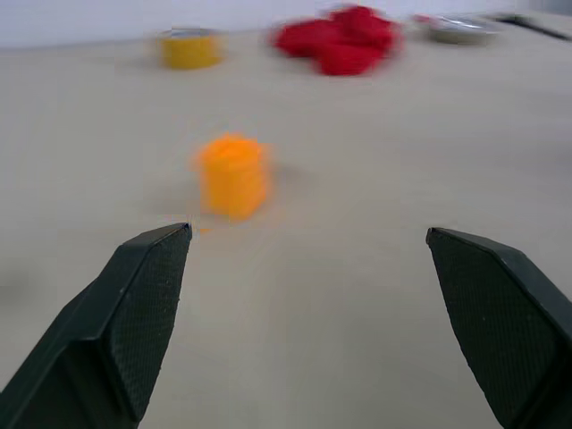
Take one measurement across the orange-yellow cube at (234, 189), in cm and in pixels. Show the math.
True span ~ 5.3 cm
Endpoints: (230, 135), (237, 219)
Span in pixels = sqrt((237 - 230)**2 + (219 - 135)**2) = 84 px
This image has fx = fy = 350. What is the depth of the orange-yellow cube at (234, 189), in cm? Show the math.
Distance = focal length * true span / span in pixels = 350 * 5.3 / 84 = 22.1 cm
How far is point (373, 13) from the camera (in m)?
0.527
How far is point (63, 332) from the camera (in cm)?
5.7
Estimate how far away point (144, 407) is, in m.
0.069
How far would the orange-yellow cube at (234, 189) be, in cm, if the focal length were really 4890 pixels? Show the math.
Distance = focal length * true span / span in pixels = 4890 * 5.3 / 84 = 308.5 cm
